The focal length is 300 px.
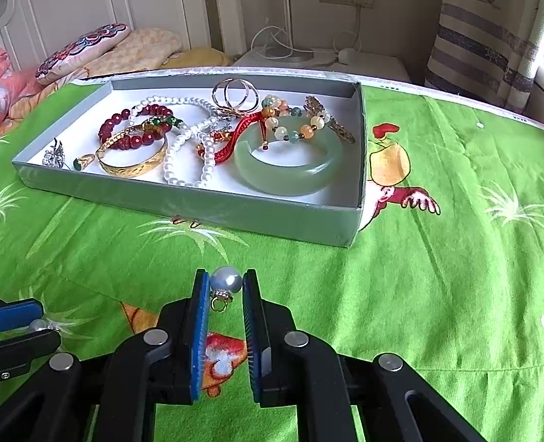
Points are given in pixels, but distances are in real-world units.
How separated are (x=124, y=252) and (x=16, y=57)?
1868 mm

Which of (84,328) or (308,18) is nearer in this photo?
(84,328)

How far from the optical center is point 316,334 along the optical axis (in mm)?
136

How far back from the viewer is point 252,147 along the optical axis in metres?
0.23

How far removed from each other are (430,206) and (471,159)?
0.299 ft

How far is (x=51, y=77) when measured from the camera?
28.02 inches

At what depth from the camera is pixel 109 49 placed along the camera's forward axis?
2.505 feet

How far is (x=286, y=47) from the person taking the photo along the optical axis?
84.4 centimetres

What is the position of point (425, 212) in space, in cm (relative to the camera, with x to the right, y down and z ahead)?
(10.4, -0.5, 18.7)

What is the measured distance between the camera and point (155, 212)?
19.0cm

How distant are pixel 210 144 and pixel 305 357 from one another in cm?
18.1

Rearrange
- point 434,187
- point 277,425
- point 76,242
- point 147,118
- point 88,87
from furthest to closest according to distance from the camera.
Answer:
point 88,87, point 147,118, point 434,187, point 76,242, point 277,425

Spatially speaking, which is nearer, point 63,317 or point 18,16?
point 63,317

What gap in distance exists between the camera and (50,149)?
236 mm

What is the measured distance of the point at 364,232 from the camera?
17.8 centimetres

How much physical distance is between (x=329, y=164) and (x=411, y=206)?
0.06 m

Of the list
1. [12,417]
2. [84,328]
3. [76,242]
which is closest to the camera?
[12,417]

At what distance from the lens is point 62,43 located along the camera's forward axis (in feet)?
3.23

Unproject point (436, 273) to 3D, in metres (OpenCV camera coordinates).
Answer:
(0.095, 0.030, 0.154)

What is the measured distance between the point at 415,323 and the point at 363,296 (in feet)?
0.11

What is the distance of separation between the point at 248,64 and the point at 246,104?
1.998ft

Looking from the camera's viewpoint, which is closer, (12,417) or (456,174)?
(12,417)

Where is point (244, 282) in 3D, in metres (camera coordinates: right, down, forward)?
(-0.010, 0.024, 0.115)
